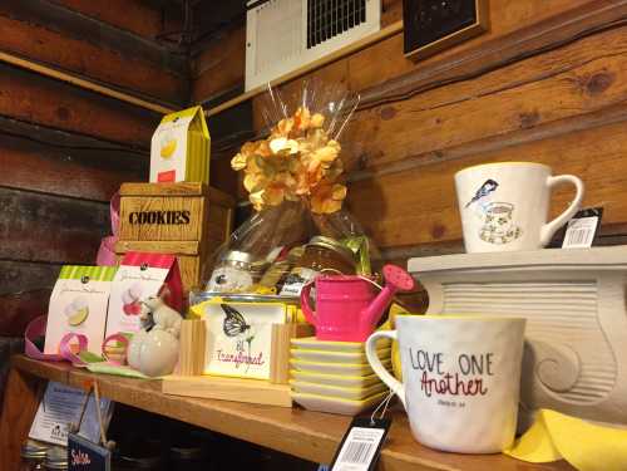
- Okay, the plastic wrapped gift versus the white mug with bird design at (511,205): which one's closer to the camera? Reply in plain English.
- Should be the white mug with bird design.
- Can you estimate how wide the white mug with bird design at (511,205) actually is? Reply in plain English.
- That'd be about 127 millimeters.
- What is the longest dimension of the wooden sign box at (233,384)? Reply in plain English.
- Looks like 144 millimeters.
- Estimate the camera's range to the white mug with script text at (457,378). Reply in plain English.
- Roughly 669 millimeters from the viewpoint.
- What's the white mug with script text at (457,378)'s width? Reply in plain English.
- Around 136 millimeters, I'd say.
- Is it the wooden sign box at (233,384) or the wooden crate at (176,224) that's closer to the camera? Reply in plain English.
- The wooden sign box is nearer.
